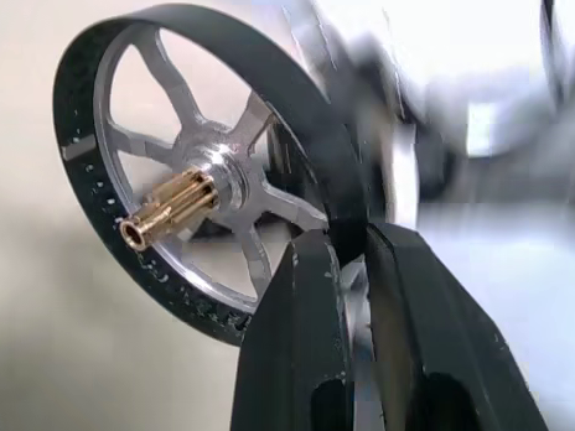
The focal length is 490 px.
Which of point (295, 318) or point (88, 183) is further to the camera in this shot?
point (88, 183)

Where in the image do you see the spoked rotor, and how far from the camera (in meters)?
(211, 202), 0.115 meters

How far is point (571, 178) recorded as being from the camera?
23.4 cm

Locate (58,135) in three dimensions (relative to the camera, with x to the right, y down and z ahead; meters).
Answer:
(-0.062, -0.022, 0.132)

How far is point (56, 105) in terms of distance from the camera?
0.12 meters

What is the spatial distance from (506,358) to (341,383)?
2.2cm

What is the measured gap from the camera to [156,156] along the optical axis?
129 millimetres

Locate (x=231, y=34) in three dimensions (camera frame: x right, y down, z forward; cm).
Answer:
(-1.1, -3.5, 9.4)

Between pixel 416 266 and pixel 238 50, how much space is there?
5.1cm

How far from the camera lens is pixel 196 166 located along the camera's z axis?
11.6cm

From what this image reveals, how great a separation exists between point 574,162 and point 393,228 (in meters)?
0.18

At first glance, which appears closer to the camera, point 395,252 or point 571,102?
point 395,252

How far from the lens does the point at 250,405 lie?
6.1 cm

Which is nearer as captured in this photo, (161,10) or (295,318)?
(295,318)

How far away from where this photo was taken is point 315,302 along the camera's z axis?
0.234ft

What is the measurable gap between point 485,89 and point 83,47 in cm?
18.2

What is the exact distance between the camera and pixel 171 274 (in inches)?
5.73

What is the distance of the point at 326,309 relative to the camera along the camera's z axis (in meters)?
0.07
